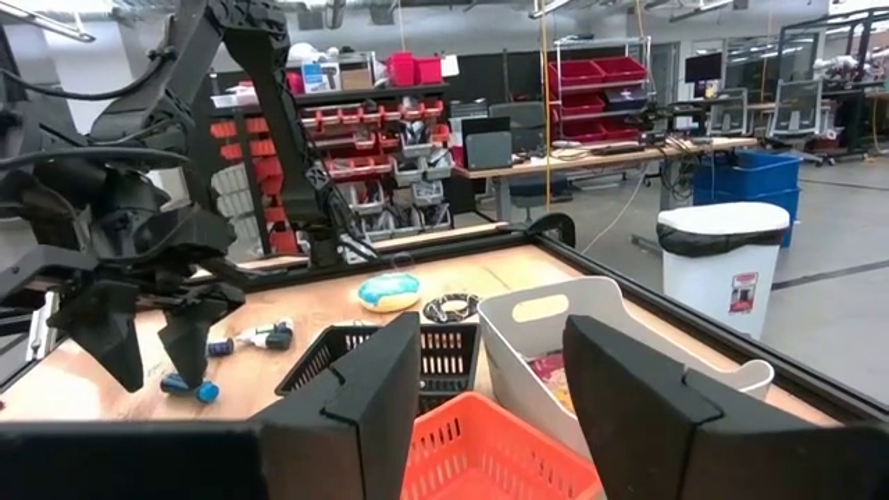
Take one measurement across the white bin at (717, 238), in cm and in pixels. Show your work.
Actual size: about 43.1 cm
Edge pixels: (661, 245), (772, 274)
Size in pixels = sqrt((772 - 661)^2 + (274 - 245)^2) = 115 px
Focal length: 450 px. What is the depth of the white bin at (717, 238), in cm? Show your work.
Depth = focal length * actual size / size in pixels = 450 * 43.1 / 115 = 168.7 cm
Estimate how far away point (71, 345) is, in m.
0.571
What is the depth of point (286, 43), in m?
0.609
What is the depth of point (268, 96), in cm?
62.0
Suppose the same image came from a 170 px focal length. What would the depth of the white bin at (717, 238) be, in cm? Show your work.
Depth = focal length * actual size / size in pixels = 170 * 43.1 / 115 = 63.7 cm
